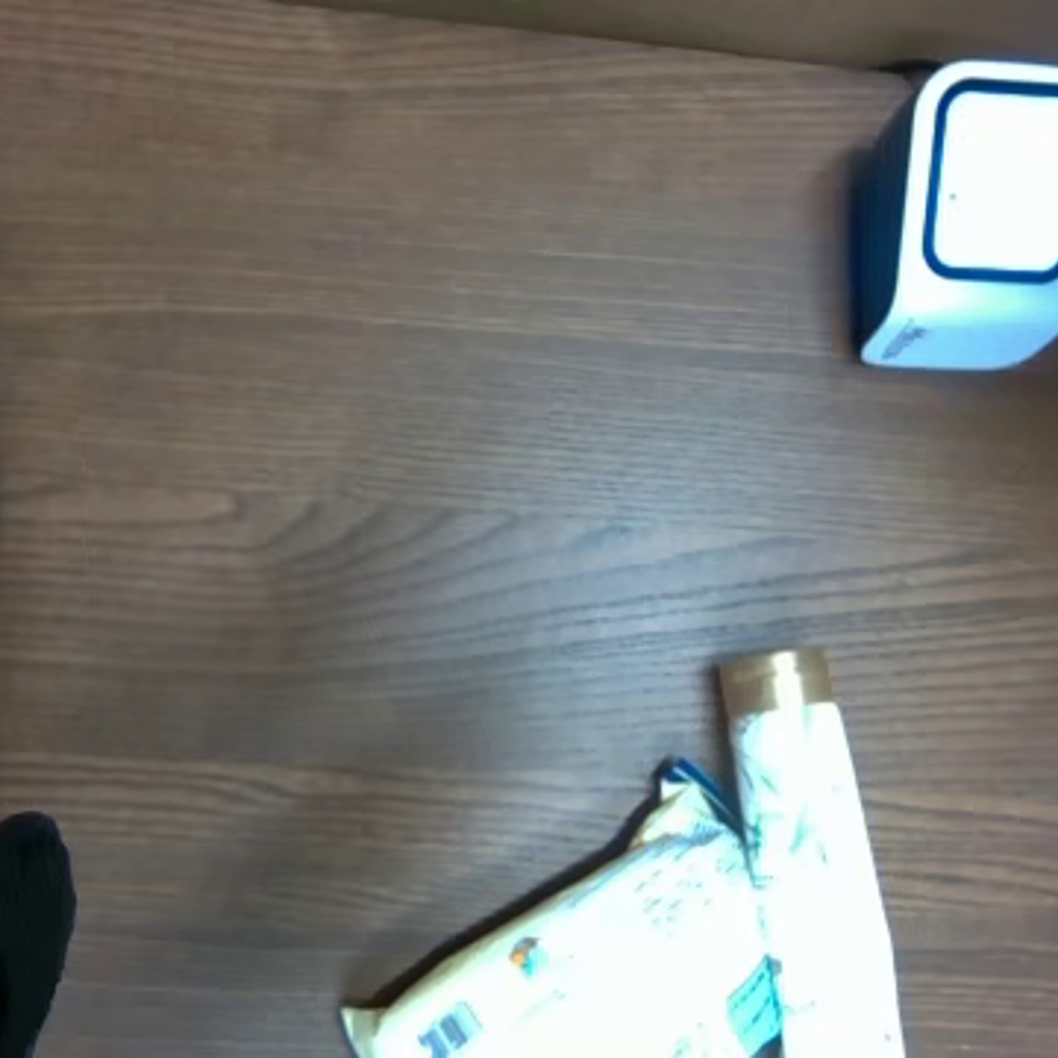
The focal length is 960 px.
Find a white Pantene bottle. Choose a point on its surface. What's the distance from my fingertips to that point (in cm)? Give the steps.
Where the fingertips would meet: at (545, 868), depth: about 9.5 cm
White Pantene bottle: at (800, 803), depth: about 40.6 cm
Forward = object depth - fingertip depth = 40.6 - 9.5 = 31.1 cm
Right of the fingertips: about 10.6 cm
Down from the fingertips: about 8.3 cm
Total distance = sqrt(forward^2 + right^2 + down^2) = sqrt(31.1^2 + 10.6^2 + 8.3^2) = 33.9 cm
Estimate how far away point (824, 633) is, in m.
0.467
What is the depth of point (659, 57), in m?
0.497
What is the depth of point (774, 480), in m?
0.474
